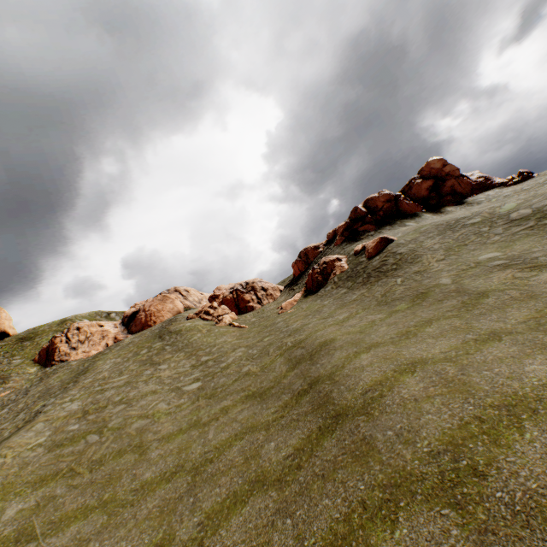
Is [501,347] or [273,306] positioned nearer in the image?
[501,347]

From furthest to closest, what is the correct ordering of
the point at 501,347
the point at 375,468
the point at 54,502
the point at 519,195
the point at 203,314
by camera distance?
the point at 203,314, the point at 519,195, the point at 54,502, the point at 501,347, the point at 375,468

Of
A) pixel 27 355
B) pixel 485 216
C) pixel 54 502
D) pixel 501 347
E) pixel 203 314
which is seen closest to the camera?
pixel 501 347

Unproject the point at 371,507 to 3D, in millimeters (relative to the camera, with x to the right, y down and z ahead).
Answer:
(1873, 4474, 5234)

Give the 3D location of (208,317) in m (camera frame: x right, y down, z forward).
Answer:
(-8.63, 5.81, 36.09)

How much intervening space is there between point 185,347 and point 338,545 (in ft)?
81.5

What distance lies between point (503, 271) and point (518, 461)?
12.3m

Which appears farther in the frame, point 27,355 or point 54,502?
point 27,355

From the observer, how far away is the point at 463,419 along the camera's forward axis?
5.98 metres

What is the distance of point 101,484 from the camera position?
11.4 m

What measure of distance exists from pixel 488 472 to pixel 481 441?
673 millimetres

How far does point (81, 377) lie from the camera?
28500 millimetres

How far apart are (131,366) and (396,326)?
2462 centimetres

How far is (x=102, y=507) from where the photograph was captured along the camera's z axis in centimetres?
1000

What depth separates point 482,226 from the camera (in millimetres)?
20625

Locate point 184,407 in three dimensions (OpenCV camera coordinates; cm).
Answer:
(-535, 801, 1638)

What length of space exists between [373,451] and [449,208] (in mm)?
34941

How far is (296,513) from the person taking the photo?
618cm

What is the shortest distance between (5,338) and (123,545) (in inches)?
2998

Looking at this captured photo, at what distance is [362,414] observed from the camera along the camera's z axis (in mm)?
7781

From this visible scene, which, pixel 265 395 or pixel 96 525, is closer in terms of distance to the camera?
pixel 96 525

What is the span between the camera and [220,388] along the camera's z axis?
16719mm

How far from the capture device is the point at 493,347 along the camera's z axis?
8.27 meters
